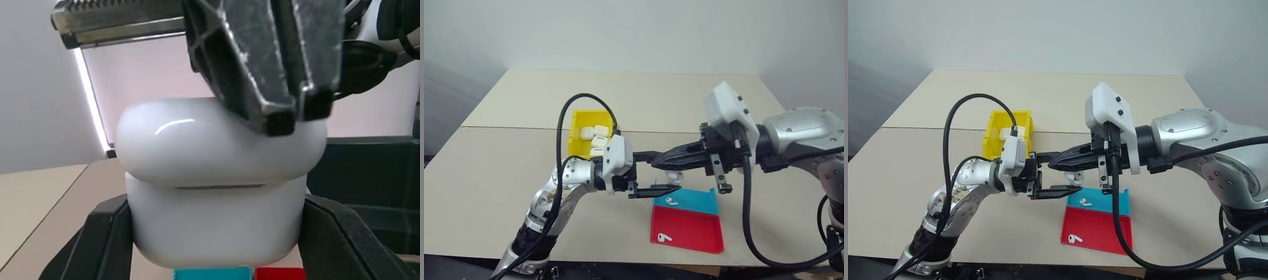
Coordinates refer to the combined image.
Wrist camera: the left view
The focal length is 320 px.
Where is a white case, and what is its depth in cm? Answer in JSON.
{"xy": [220, 194], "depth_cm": 8.4}
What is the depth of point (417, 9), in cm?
23.7
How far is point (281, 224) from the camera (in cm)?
8.7
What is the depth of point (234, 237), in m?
0.088
